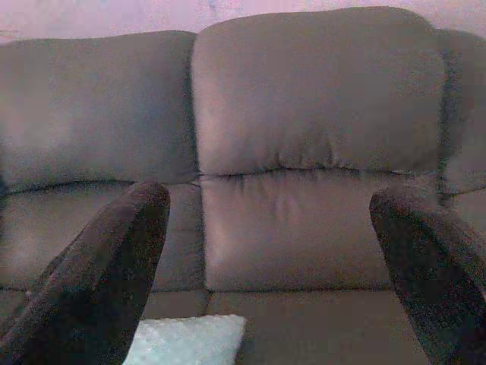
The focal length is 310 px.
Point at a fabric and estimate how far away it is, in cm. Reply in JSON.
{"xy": [285, 98], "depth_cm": 63.2}
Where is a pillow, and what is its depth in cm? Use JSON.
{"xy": [205, 340], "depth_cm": 47.8}
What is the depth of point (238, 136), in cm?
66.7
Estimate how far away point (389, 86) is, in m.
0.626
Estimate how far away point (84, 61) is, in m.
0.673
